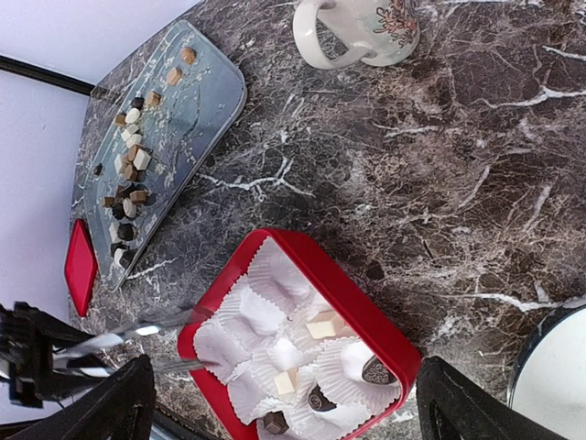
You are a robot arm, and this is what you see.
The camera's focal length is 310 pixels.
After turning this image 90 degrees to the left, is the tray located at x=181, y=128 in the bottom or top half? Answer: Bottom
Sorting the image centre and the red box located at x=394, y=348 by x ascending, which comes first, the centre or the object? Answer: The centre
